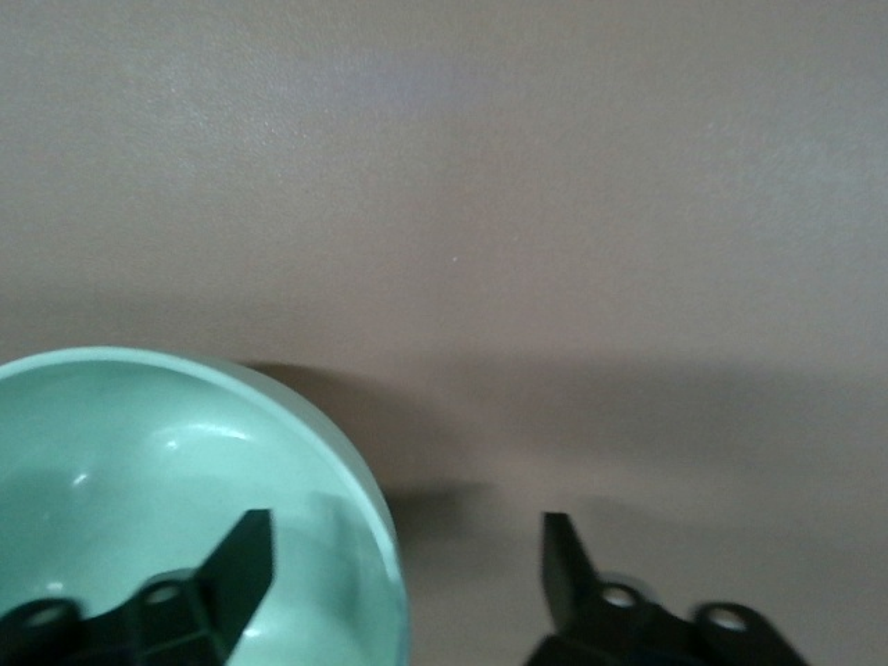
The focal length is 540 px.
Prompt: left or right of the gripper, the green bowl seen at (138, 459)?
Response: left

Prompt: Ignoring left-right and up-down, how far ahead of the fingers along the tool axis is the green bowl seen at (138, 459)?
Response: ~1.2 cm

